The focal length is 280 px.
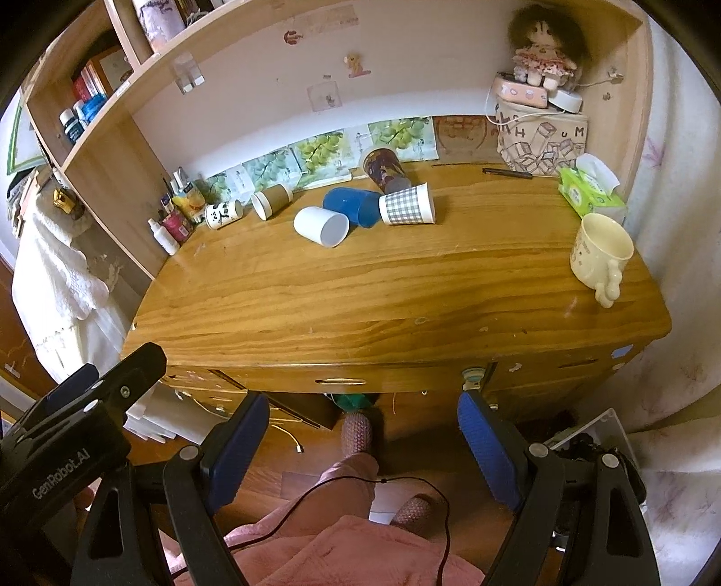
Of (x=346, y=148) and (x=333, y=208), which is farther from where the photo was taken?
(x=346, y=148)

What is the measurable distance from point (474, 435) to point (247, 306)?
443 millimetres

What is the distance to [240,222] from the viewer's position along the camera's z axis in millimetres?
629

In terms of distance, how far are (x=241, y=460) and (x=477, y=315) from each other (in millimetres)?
328

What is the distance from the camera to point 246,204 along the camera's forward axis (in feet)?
2.21

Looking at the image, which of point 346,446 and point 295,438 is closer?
point 346,446

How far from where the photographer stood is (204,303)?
0.49m

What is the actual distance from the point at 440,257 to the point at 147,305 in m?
0.71

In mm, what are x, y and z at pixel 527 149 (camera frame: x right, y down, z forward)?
(338, -351, 427)

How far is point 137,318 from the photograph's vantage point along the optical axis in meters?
0.56

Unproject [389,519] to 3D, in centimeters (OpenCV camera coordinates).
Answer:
(8.9, 72.4, 80.8)

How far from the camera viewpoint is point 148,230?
58.6 centimetres

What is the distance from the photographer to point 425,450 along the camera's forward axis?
2.995 ft

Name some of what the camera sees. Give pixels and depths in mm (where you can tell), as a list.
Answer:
- brown paper cup (271,202): 555 mm
- blue cup (354,205): 446 mm
- checked cup (408,205): 416 mm
- panda cup (223,214): 601 mm
- dark patterned cup (384,169): 479 mm
- cream mug (602,250)

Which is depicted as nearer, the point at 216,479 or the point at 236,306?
the point at 216,479

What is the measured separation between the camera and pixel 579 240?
292mm

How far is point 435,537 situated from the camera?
729 mm

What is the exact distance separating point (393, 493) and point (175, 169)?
1313mm
